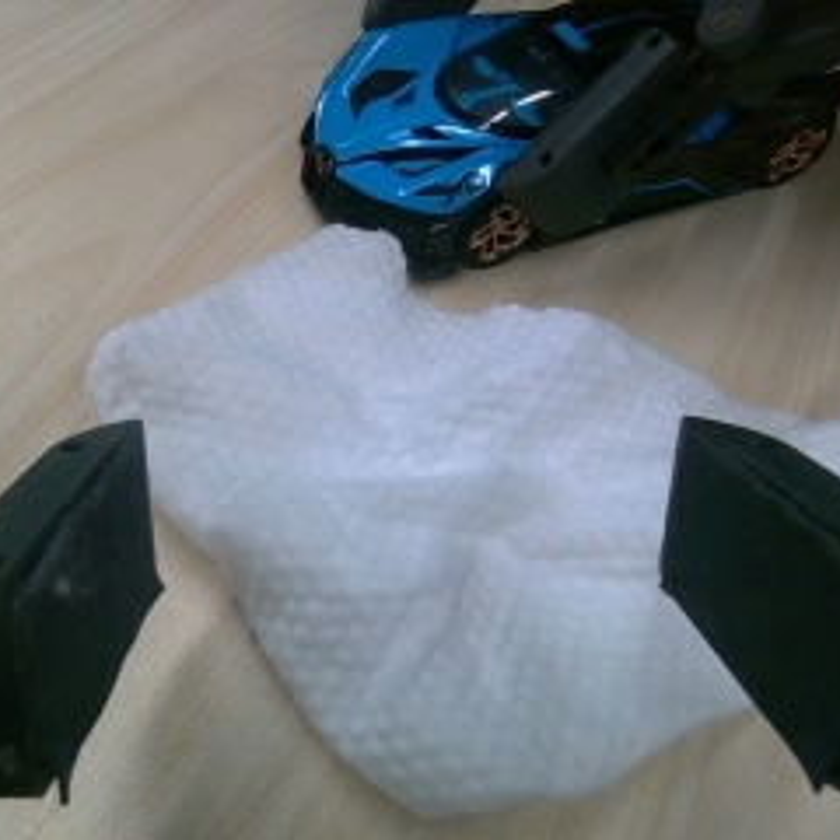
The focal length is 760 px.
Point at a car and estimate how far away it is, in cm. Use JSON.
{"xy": [453, 89], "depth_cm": 17.9}
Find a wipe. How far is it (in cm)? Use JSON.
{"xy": [411, 453], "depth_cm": 13.6}
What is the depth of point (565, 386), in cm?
14.3
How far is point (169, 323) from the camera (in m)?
0.147
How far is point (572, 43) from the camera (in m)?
0.178
